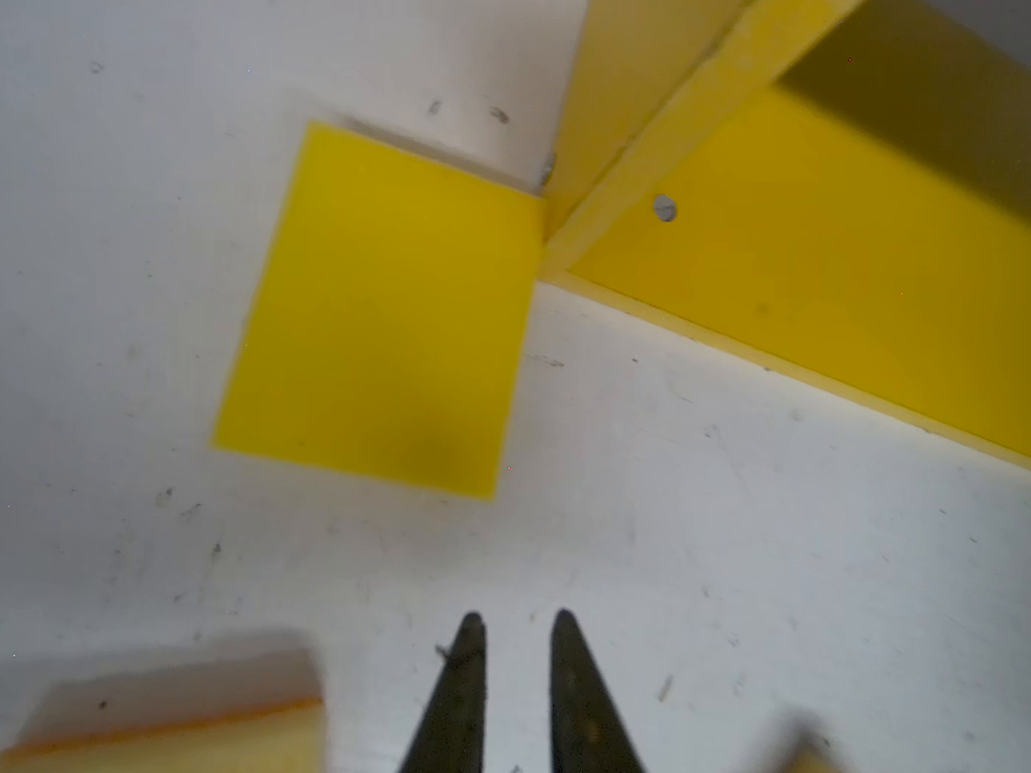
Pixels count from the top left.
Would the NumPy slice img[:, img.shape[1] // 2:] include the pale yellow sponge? No.
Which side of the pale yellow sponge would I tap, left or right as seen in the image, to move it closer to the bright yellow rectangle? Left.
